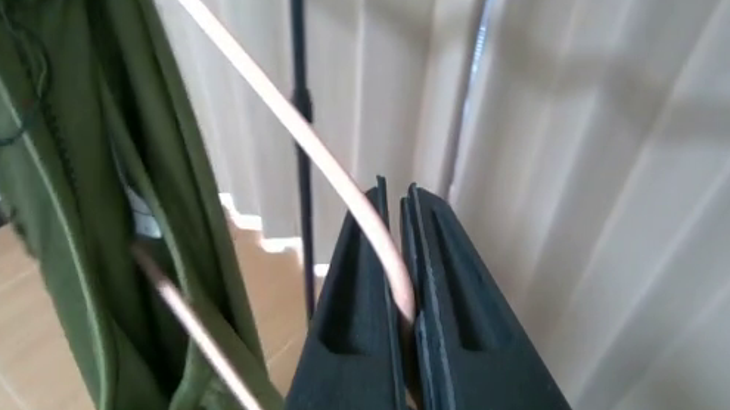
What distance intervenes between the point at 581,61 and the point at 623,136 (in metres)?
0.112

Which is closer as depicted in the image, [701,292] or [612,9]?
[612,9]

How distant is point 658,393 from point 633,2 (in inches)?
27.78

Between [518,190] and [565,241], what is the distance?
11.3cm

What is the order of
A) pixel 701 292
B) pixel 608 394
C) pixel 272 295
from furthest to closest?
pixel 272 295
pixel 608 394
pixel 701 292

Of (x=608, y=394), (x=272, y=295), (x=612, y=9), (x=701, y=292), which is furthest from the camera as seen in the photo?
(x=272, y=295)

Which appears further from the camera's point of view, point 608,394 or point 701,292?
point 608,394

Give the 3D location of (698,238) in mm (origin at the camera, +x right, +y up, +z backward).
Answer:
(439, -44, -625)

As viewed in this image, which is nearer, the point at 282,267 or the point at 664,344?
the point at 664,344

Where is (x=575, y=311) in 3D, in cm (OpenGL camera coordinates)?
(37.2, -18.9, -83.7)

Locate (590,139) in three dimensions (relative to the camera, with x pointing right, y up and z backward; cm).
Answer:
(29.0, 8.4, -61.8)

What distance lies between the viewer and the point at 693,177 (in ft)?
1.900

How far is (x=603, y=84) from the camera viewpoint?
56.5cm

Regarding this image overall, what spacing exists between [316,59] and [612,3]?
0.425 meters

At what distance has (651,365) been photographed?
817 millimetres

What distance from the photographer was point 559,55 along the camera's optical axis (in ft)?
1.865

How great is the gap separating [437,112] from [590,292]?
39.9 cm

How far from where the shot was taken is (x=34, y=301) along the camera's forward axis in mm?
1381

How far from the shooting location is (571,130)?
62.3 centimetres

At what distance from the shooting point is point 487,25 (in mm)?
589

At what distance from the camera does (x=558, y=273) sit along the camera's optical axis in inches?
31.44

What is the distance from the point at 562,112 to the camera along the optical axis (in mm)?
612

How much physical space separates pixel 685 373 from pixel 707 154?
17.34 inches
